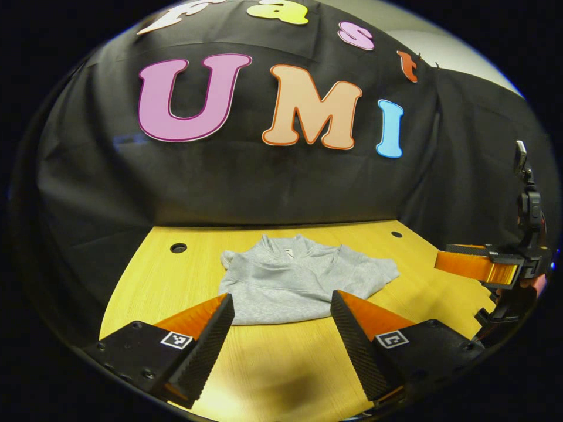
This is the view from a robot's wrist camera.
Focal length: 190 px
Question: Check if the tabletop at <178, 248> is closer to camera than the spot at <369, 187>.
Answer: Yes

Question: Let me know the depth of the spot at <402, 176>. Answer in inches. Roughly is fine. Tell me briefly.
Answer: The camera is separated from the spot at <402, 176> by 28 in.

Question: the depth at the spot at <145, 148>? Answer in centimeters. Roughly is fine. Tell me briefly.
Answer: Along the camera's viewing axis, the spot at <145, 148> is 40 cm out.

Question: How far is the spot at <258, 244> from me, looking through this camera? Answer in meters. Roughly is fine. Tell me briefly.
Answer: The range from the camera to the spot at <258, 244> is 0.54 m.

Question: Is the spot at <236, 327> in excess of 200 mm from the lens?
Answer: Yes

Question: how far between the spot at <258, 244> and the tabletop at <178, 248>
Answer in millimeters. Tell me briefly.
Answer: The distance of the spot at <258, 244> from the tabletop at <178, 248> is about 242 mm.

